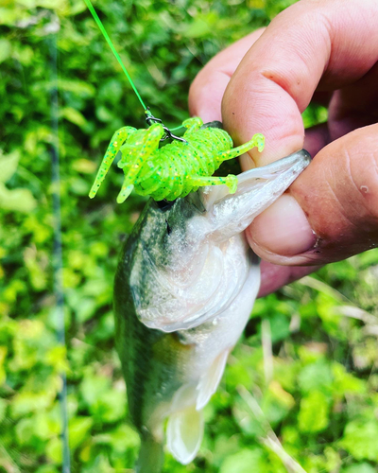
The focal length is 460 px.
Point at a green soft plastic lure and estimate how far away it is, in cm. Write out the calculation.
Location: (172, 161)
Edge pixels: (98, 170), (263, 148)
Apparent span = √((263 - 98)² + (170 - 148)²) = 166 px
Actual span ≈ 3.7 cm
Depth = focal length · actual span / apparent span = 460 · 3.7 / 166 = 10.3 cm
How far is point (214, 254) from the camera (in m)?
0.13
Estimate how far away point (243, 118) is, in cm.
12.9
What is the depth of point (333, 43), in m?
0.15
